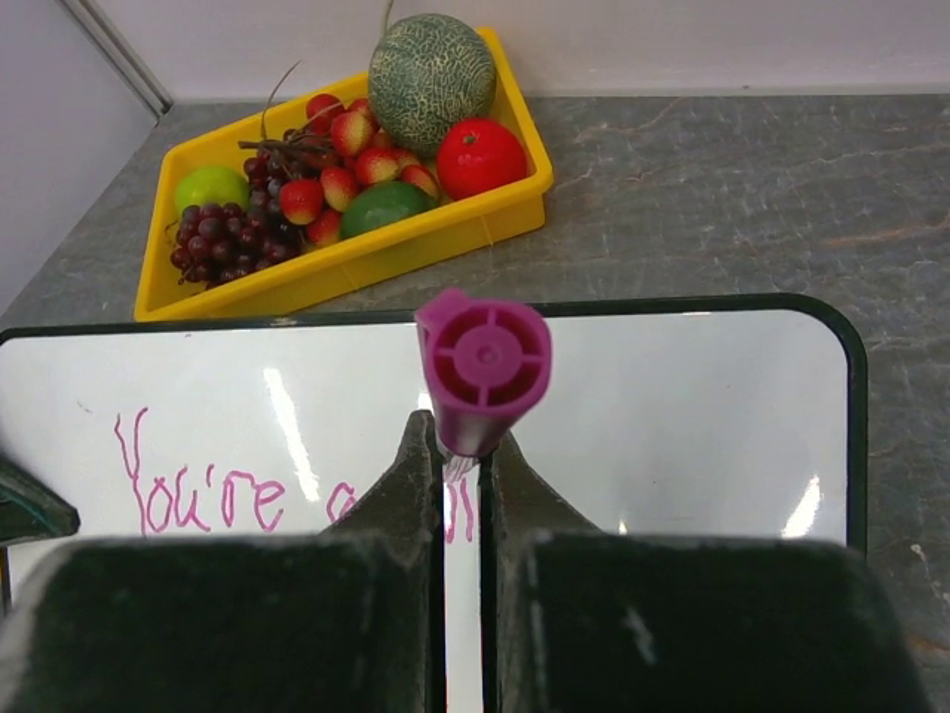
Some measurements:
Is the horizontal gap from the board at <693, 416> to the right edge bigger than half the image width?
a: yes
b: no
b

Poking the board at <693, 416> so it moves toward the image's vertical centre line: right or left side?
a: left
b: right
b

